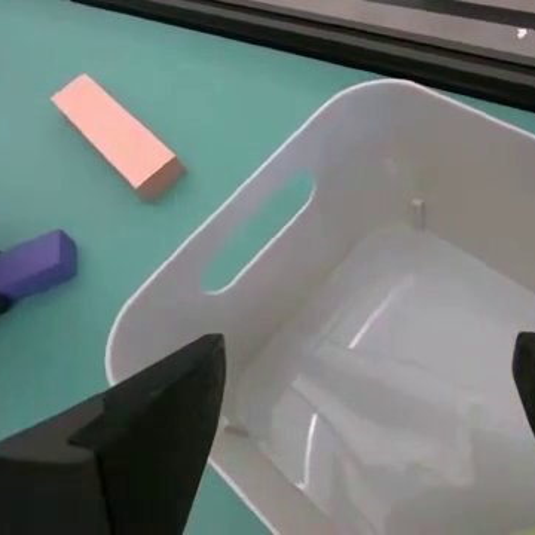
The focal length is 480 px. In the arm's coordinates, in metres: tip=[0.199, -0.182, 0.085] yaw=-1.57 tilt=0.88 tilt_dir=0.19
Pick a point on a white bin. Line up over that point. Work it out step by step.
White bin: at (289, 283)
Spot straight below the gripper: (402, 430)
Gap right in the picture ≈ -0.041 m
Gap up in the picture ≈ 0.057 m
Picture right, in the arm's axes = (cos(yaw), sin(yaw)) = (cos(-1.57), sin(-1.57)) = (0.001, -1.000)
Picture up, in the arm's axes = (-sin(yaw), cos(yaw)) = (1.000, 0.001)
Move = gap right * picture right + gap up * picture up = -0.041 * (0.001, -1.000) + 0.057 * (1.000, 0.001) = (0.057, 0.041) m
New position = tip + move = (0.199, -0.182) + (0.057, 0.041) = (0.256, -0.141) m
Distance to move = sqrt(0.057^2 + 0.041^2) = 0.070 m
Already lined up (within 0.02 m)? 0.070 >= 0.02, so no
